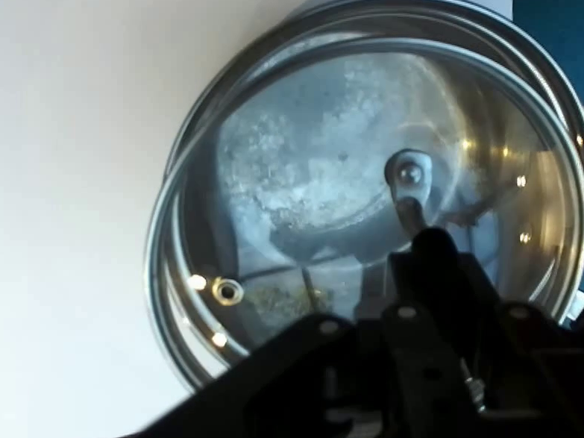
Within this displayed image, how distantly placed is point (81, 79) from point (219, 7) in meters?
0.075

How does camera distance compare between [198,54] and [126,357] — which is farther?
[126,357]

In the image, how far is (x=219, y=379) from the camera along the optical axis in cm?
10.4

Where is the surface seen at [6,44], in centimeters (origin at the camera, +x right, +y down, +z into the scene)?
(-13.1, -8.1, 26.5)

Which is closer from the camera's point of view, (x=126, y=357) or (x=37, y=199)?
(x=37, y=199)

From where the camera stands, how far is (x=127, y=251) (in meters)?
0.311

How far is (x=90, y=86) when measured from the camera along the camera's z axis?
276 millimetres

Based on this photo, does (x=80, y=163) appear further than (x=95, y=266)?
No

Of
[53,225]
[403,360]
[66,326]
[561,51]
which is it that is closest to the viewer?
[403,360]

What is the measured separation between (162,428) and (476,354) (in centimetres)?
8.1

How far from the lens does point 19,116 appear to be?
27.7 centimetres

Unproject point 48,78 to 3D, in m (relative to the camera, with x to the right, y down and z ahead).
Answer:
(-0.116, -0.067, 0.272)

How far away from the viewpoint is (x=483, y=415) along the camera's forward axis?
0.086m

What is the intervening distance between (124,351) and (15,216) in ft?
0.329

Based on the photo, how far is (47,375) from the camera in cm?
33.6

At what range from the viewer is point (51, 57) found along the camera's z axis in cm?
26.9

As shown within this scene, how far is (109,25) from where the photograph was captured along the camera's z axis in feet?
0.874

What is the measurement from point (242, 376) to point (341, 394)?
27 millimetres

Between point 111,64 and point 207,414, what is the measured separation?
0.221 meters

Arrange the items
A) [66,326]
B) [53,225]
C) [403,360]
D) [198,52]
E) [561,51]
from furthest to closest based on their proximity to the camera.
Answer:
[561,51] → [66,326] → [53,225] → [198,52] → [403,360]

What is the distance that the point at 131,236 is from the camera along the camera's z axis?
308 mm

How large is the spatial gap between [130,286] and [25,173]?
8.1 cm

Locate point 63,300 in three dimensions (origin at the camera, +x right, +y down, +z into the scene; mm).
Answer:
(-128, 46, 318)
